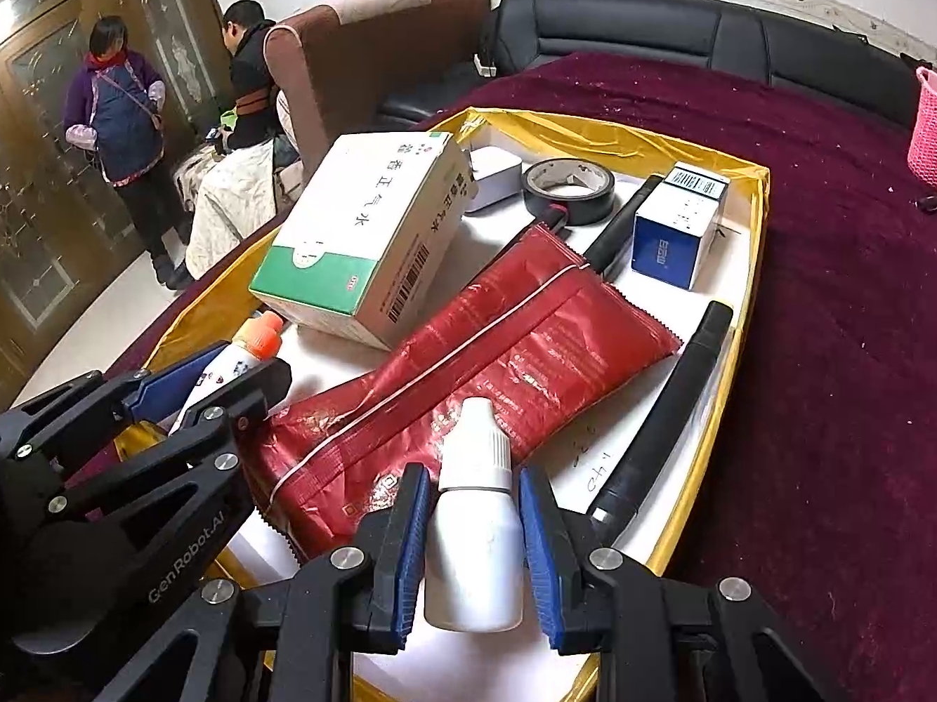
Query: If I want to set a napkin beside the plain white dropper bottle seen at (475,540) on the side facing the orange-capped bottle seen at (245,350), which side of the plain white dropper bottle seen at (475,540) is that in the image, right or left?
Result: left
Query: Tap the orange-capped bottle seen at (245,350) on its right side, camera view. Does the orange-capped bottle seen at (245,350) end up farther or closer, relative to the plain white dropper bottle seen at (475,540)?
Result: farther
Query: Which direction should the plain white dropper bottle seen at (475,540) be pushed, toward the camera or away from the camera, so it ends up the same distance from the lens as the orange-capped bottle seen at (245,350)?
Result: away from the camera
